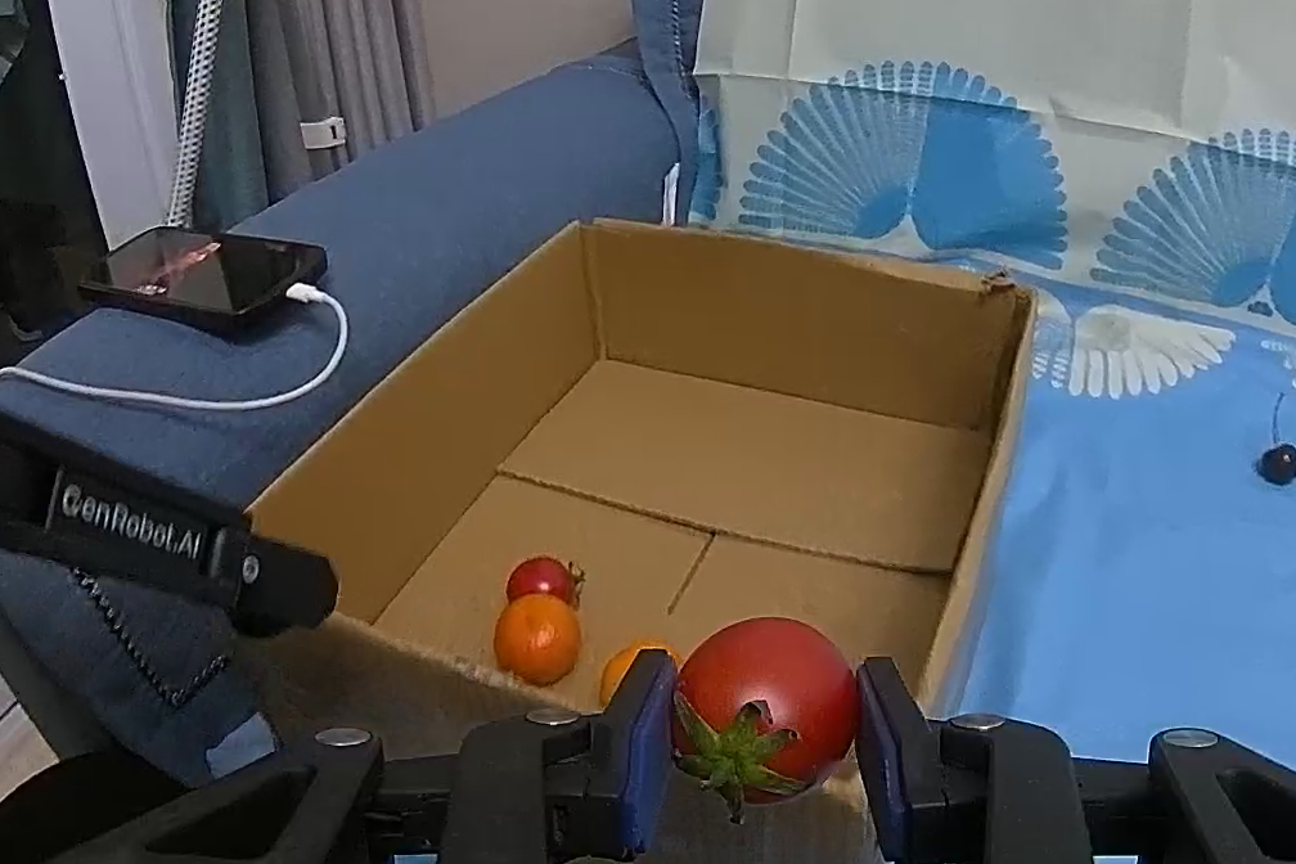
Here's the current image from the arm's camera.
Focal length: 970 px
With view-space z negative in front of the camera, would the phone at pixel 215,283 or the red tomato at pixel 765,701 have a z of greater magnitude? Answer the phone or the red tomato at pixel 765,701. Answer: the phone
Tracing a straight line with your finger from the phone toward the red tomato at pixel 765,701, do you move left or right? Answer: right
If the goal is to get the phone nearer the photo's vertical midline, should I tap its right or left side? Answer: left
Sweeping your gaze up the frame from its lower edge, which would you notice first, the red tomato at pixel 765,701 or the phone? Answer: the red tomato
